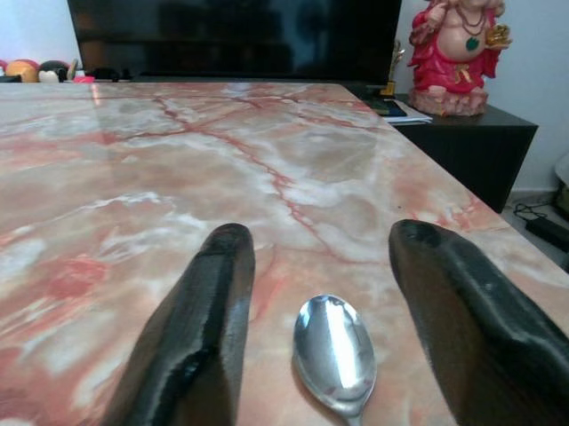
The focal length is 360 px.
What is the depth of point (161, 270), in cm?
23.5
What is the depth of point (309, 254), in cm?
25.8
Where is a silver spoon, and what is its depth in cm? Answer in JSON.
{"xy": [333, 351], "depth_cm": 16.9}
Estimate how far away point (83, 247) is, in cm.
25.4
